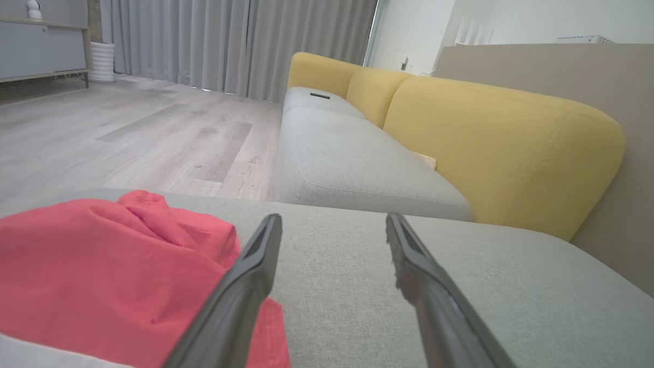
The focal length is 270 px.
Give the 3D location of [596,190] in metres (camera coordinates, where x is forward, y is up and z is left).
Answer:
(0.702, -0.017, -0.761)

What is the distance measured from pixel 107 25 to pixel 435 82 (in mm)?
3688

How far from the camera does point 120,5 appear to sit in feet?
9.831

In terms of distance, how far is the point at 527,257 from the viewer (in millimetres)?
453

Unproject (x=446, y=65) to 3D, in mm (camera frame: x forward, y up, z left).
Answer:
(1694, 756, -762)

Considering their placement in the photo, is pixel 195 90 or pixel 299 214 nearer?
pixel 299 214

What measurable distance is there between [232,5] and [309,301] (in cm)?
379.7

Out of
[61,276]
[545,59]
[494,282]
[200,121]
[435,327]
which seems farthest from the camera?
[200,121]

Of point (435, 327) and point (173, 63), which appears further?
point (173, 63)

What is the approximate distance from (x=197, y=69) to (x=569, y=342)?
398.4 cm

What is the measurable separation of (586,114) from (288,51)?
3377 millimetres

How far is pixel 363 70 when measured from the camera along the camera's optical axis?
8.251 ft

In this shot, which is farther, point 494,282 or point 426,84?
point 426,84

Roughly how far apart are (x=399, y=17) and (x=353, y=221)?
2771mm

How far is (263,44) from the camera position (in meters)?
3.382

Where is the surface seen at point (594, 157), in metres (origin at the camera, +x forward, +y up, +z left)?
(0.655, 0.071, -0.699)

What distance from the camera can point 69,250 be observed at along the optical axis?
153 mm

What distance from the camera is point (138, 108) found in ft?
6.798

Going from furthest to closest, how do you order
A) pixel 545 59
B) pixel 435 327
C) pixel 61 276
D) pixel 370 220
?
pixel 545 59
pixel 370 220
pixel 61 276
pixel 435 327

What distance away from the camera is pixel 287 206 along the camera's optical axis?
0.476 m

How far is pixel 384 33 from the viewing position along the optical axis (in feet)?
9.553

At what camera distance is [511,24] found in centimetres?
154.1

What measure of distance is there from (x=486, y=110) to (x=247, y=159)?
1.250 meters
